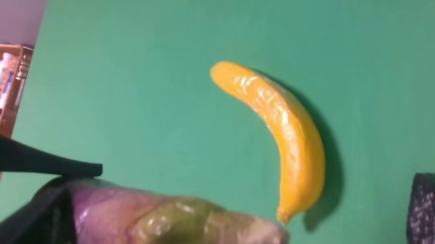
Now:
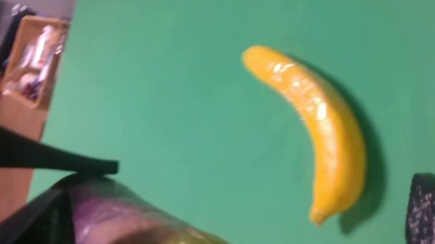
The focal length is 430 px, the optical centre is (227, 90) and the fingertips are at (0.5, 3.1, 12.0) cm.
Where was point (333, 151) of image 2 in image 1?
[296, 154]
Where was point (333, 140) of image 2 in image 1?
[295, 144]
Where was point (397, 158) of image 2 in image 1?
[352, 159]
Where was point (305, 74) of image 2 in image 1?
[268, 86]
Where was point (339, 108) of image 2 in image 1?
[300, 115]
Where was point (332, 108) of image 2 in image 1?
[293, 116]
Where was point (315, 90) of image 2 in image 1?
[278, 100]
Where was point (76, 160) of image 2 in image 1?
[66, 162]
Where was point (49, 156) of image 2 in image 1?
[41, 160]
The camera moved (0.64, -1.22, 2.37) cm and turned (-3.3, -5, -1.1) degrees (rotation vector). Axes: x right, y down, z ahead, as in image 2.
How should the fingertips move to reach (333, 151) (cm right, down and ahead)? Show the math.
Same point in image 1: (296, 154)
Lens distortion: small
With the camera's turn undone = (296, 154) rotated by (3.3, 5, 1.1) degrees = (333, 131)
Shift in y = 131 - 151 = -20 px
Pixels from centre = 131 - 90 = 41 px
Depth = (focal length * move down - pixels from centre * move ahead) / shift = (430 * (-1.22) - 41 * 2.37) / (-20) = (-524.6 - 97.17) / (-20) = -621.77 / (-20) = 31.1 cm
Right of the camera = (x - centre x) * depth / focal length = (333 - 227) * 31.1 / 430 = 7.7 cm
Down from the camera = (y - centre y) * depth / focal length = (151 - 90) * 31.1 / 430 = 4.4 cm
Offset = (right, down, depth) - fingertips = (7.7, 4.4, 31.1) - (0.5, 3.1, 12.0) = (7.2, 1.3, 19.1) cm
Between the fingers? no
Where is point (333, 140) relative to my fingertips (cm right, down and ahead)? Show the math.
Same point in image 1: (295, 144)
Lens distortion: small
With the camera's turn undone = (295, 144) rotated by (3.3, 5, 1.1) degrees = (333, 121)
Shift in y = 121 - 140 = -19 px
Pixels from centre = 121 - 90 = 31 px
Depth = (focal length * move down - pixels from centre * move ahead) / shift = (430 * (-1.22) - 31 * 2.37) / (-19) = (-524.6 - 73.47) / (-19) = -598.07 / (-19) = 31.5 cm
Right of the camera = (x - centre x) * depth / focal length = (333 - 227) * 31.5 / 430 = 7.8 cm
Down from the camera = (y - centre y) * depth / focal length = (140 - 90) * 31.5 / 430 = 3.7 cm
Offset = (right, down, depth) - fingertips = (7.8, 3.7, 31.5) - (0.5, 3.1, 12.0) = (7.3, 0.6, 19.5) cm
Between the fingers? no
